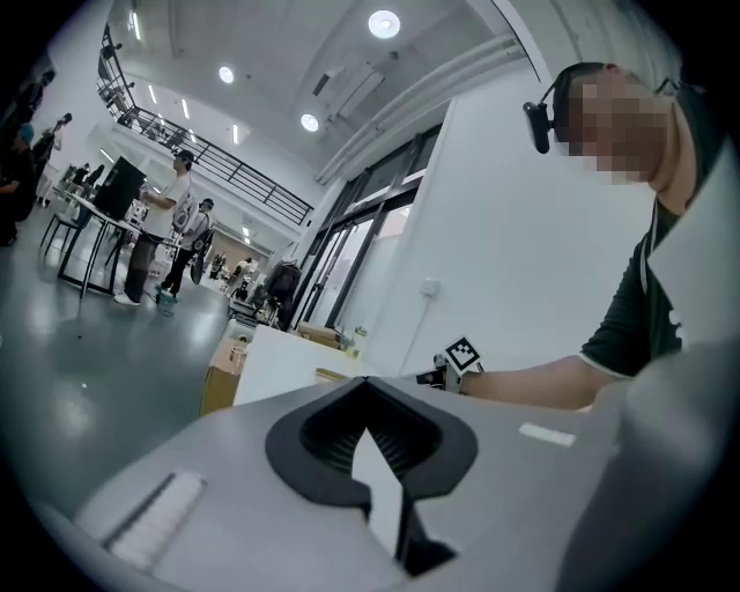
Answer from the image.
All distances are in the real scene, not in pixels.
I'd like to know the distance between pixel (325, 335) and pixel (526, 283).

~110.5 cm

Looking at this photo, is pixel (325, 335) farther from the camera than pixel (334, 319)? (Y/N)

N

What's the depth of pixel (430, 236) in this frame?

~105.4 cm

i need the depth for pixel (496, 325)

~59.0 cm

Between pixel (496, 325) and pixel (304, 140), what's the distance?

~647.9 cm

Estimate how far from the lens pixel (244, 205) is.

~407.5 cm

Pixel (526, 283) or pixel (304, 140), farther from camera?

Pixel (304, 140)

